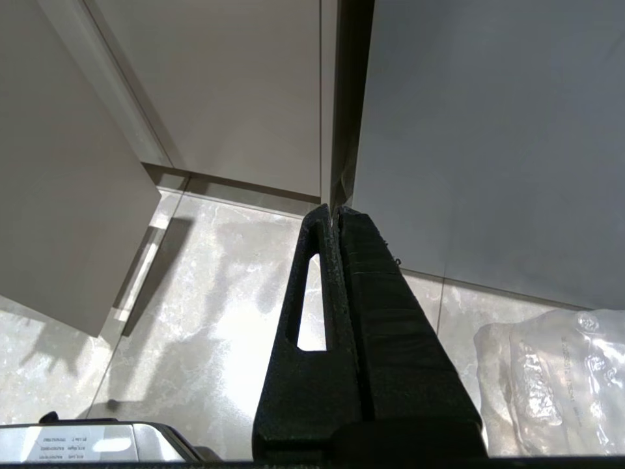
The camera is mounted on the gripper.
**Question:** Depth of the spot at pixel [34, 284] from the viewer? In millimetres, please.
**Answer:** Close to 553 millimetres.

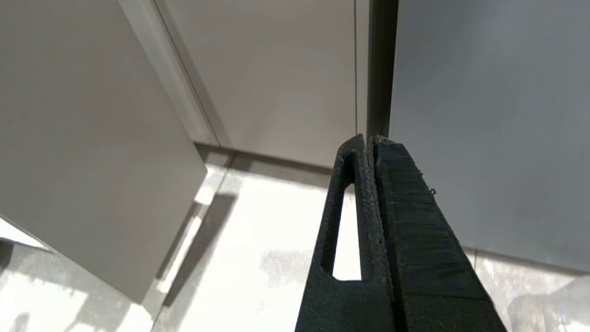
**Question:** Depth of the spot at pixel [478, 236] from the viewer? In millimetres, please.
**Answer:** Close to 737 millimetres.

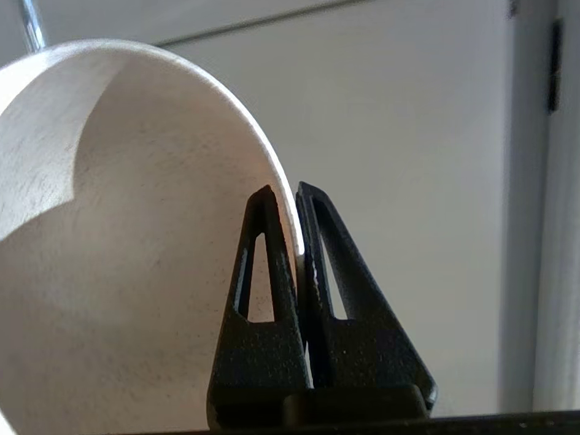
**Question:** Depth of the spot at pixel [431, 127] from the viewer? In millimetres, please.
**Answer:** Close to 238 millimetres.

